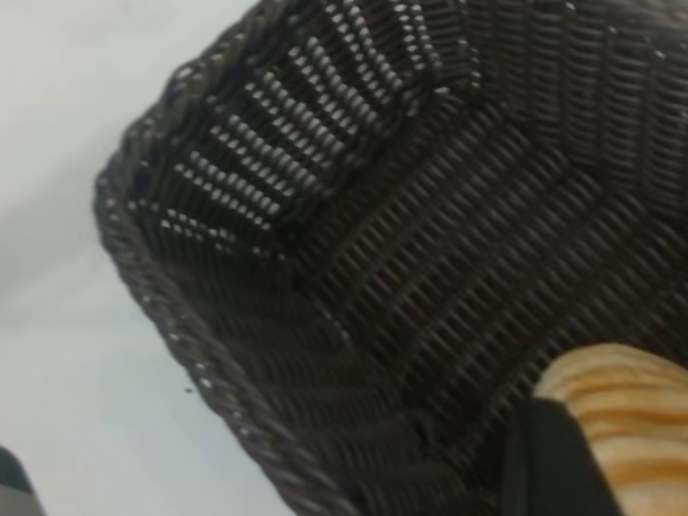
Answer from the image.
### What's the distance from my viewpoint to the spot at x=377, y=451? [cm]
Approximately 27.1cm

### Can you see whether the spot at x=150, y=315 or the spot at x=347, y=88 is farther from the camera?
The spot at x=347, y=88

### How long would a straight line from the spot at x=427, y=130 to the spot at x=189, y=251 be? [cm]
Approximately 13.1cm

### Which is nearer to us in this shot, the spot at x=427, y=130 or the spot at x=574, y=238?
The spot at x=574, y=238

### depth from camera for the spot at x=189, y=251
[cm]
Approximately 34.1cm

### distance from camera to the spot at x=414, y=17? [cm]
Approximately 37.5cm

